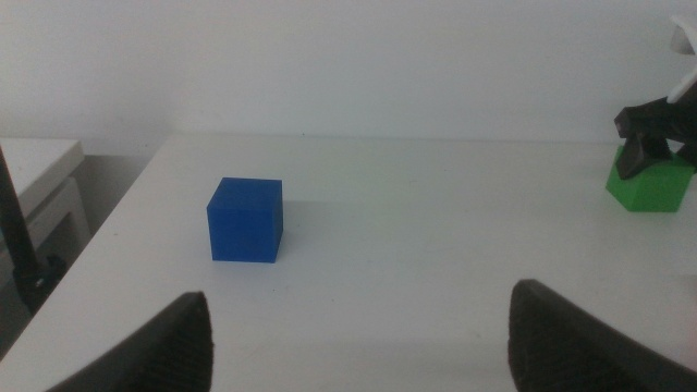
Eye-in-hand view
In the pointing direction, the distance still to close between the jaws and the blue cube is 25.5 cm.
